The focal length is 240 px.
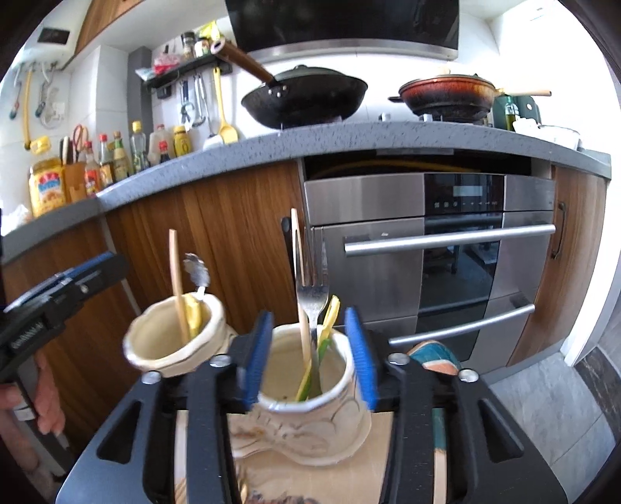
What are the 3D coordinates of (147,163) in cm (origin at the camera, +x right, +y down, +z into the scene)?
(-58.1, -33.0, 65.7)

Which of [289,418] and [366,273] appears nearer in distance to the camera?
[289,418]

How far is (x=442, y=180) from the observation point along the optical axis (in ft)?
1.15

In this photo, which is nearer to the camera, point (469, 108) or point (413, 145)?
point (413, 145)

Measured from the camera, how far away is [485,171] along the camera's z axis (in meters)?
0.36

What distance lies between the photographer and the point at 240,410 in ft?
0.21

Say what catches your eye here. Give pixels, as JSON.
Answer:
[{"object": "steel oven", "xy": [427, 248]}, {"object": "metal fork", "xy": [313, 287]}]

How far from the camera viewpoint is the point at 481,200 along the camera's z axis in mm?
356

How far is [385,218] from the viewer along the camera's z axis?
38.5 centimetres

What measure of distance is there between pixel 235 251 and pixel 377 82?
0.84 metres

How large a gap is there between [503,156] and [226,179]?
0.54m

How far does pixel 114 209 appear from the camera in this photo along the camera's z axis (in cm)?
39.2

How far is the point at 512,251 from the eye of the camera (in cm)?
38.6

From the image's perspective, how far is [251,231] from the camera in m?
0.40

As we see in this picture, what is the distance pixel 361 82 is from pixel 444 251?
0.46m

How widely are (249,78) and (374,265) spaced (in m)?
0.87

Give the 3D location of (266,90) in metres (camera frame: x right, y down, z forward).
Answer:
(-0.104, -0.385, 0.450)
